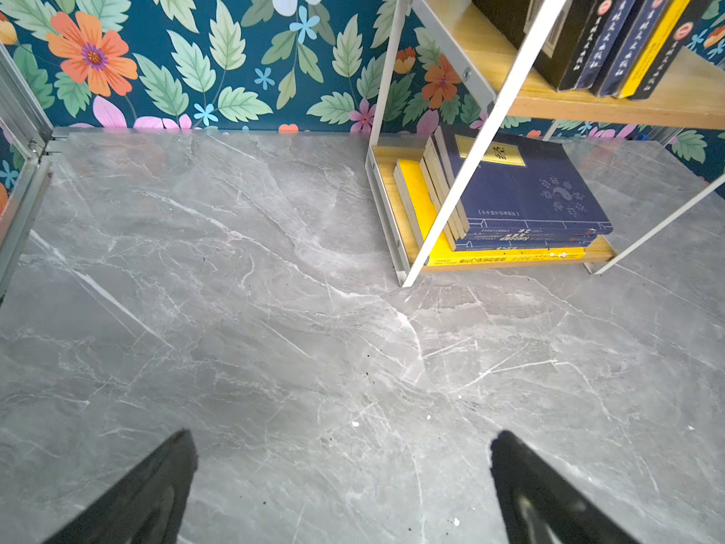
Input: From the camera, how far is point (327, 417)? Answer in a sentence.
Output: From the lens, point (327, 417) is about 26.5 centimeters away.
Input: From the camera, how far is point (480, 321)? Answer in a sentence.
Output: From the lens, point (480, 321) is about 35.3 centimeters away.
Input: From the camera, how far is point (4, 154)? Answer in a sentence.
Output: From the lens, point (4, 154) is about 34.9 centimeters away.
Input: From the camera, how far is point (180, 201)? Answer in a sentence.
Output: From the lens, point (180, 201) is about 36.1 centimeters away.
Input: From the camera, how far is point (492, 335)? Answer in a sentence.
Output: From the lens, point (492, 335) is about 34.6 centimeters away.
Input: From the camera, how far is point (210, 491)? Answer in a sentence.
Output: From the lens, point (210, 491) is about 22.0 centimeters away.
